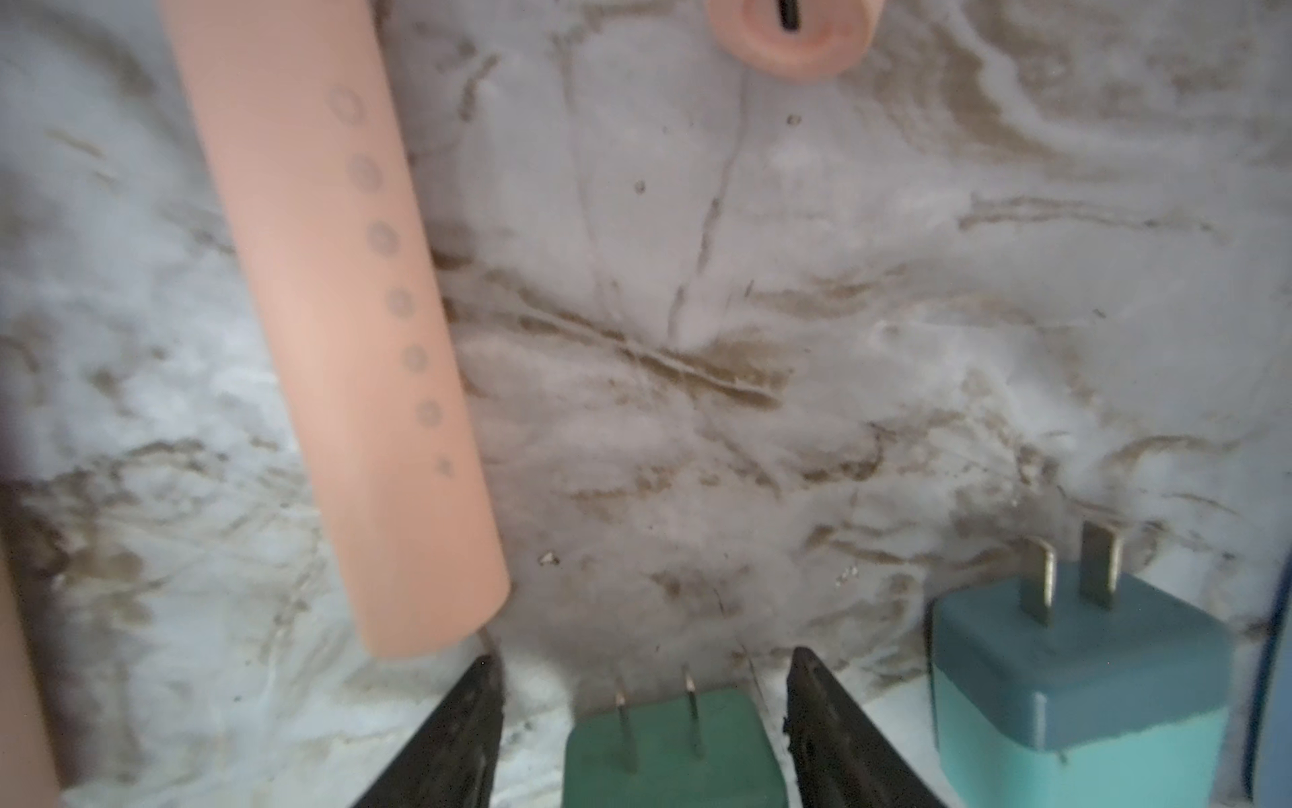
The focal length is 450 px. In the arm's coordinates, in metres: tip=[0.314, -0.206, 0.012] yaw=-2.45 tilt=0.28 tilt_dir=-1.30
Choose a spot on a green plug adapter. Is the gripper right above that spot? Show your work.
Green plug adapter: pixel (671, 756)
Going straight down, the gripper lands at: (637, 670)
Error right in the image: about 0.005 m
Error up in the image: about -0.007 m
Image right, in the arm's axes = (cos(yaw), sin(yaw)) = (cos(-2.45), sin(-2.45)) = (-0.770, -0.638)
Image up, in the arm's axes = (-sin(yaw), cos(yaw)) = (0.638, -0.770)
Move = error right * image right + error up * image up = 0.005 * (-0.770, -0.638) + (-0.007) * (0.638, -0.770) = (-0.008, 0.002) m
New position = tip + move = (0.314, -0.206) + (-0.008, 0.002) = (0.306, -0.204) m
Length of the move = sqrt((-0.008)^2 + 0.002^2) = 0.008 m
Lined up (within 0.02 m)? 0.008 < 0.02, so yes
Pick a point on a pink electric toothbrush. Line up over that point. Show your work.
Pink electric toothbrush: pixel (350, 315)
Going straight down, the gripper lands at: (637, 670)
Error right in the image: about -0.040 m
Error up in the image: about 0.069 m
Image right, in the arm's axes = (cos(yaw), sin(yaw)) = (cos(-2.45), sin(-2.45)) = (-0.770, -0.638)
Image up, in the arm's axes = (-sin(yaw), cos(yaw)) = (0.638, -0.770)
Move = error right * image right + error up * image up = -0.040 * (-0.770, -0.638) + 0.069 * (0.638, -0.770) = (0.075, -0.028) m
New position = tip + move = (0.314, -0.206) + (0.075, -0.028) = (0.389, -0.234) m
Length of the move = sqrt(0.075^2 + (-0.028)^2) = 0.080 m
Lined up already (within 0.02 m)? 0.080 >= 0.02, so no
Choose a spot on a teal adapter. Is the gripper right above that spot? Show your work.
Teal adapter: pixel (1077, 672)
Going straight down, the gripper lands at: (637, 670)
Error right in the image: about 0.073 m
Error up in the image: about 0.013 m
Image right, in the arm's axes = (cos(yaw), sin(yaw)) = (cos(-2.45), sin(-2.45)) = (-0.770, -0.638)
Image up, in the arm's axes = (-sin(yaw), cos(yaw)) = (0.638, -0.770)
Move = error right * image right + error up * image up = 0.073 * (-0.770, -0.638) + 0.013 * (0.638, -0.770) = (-0.048, -0.057) m
New position = tip + move = (0.314, -0.206) + (-0.048, -0.057) = (0.266, -0.263) m
Length of the move = sqrt((-0.048)^2 + (-0.057)^2) = 0.075 m
Lined up (within 0.02 m)? 0.075 >= 0.02, so no
